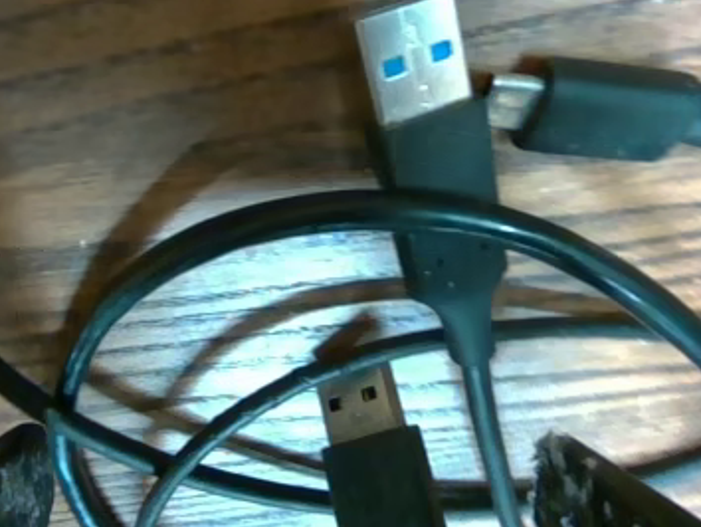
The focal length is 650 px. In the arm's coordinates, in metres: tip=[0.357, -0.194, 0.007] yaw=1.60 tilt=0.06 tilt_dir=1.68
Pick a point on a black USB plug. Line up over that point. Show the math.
Black USB plug: pixel (387, 508)
Where the gripper would land: (292, 397)
Offset right in the image ~ 0.013 m
Offset up in the image ~ -0.002 m
Image right, in the arm's axes = (cos(yaw), sin(yaw)) = (cos(1.60), sin(1.60)) = (-0.029, 1.000)
Image up, in the arm's axes = (-sin(yaw), cos(yaw)) = (-1.000, -0.029)
Move = offset right * image right + offset up * image up = 0.013 * (-0.029, 1.000) + (-0.002) * (-1.000, -0.029) = (0.002, 0.013) m
New position = tip + move = (0.357, -0.194) + (0.002, 0.013) = (0.359, -0.181) m
Length of the move = sqrt(0.002**2 + 0.013**2) = 0.013 m
Already lined up (within 0.02 m)? 0.013 < 0.02, so yes
